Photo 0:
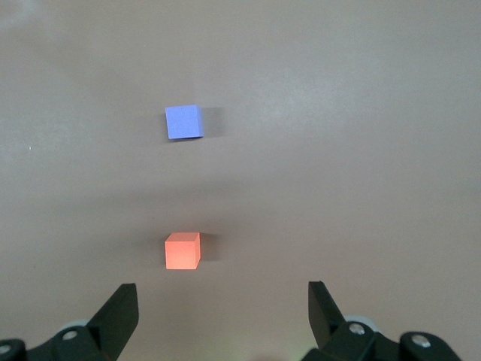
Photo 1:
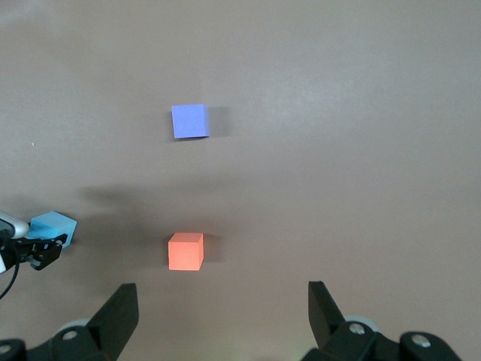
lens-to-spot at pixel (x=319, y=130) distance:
60 centimetres
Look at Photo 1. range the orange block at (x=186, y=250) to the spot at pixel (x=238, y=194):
16 centimetres
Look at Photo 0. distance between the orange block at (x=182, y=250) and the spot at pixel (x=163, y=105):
30 centimetres
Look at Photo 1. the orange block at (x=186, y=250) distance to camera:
58 centimetres
